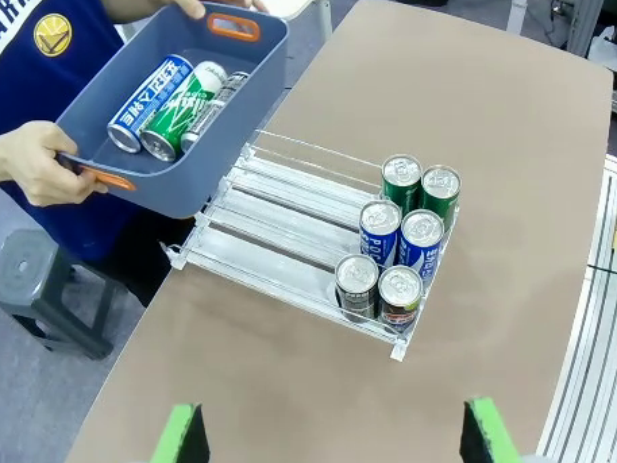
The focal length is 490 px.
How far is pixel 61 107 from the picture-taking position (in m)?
0.64

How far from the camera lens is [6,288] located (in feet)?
4.33

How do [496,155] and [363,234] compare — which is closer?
[363,234]

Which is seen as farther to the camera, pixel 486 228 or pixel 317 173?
pixel 317 173

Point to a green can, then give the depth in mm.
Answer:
(178, 107), 546 mm

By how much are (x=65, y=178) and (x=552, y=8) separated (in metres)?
2.73

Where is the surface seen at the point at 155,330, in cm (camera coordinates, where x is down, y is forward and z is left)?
(14.5, 69.5, 23.0)

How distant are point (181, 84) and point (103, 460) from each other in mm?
526

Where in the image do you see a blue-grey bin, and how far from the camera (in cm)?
(240, 120), 54.8 cm

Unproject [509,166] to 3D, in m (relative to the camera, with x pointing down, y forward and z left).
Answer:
(-0.112, 0.766, -0.337)

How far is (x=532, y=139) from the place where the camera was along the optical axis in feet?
2.59

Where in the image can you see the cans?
[394, 242]

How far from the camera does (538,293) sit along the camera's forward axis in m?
0.65

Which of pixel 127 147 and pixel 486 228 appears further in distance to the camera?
pixel 486 228

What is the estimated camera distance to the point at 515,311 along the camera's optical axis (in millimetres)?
645

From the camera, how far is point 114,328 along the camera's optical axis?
1.66 metres

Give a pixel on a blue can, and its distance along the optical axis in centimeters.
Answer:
[150, 84], 55.8 centimeters

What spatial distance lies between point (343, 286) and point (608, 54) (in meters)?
1.92

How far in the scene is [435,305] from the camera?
665 millimetres

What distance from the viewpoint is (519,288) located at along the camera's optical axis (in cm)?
66.2

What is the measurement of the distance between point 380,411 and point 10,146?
1.836 feet
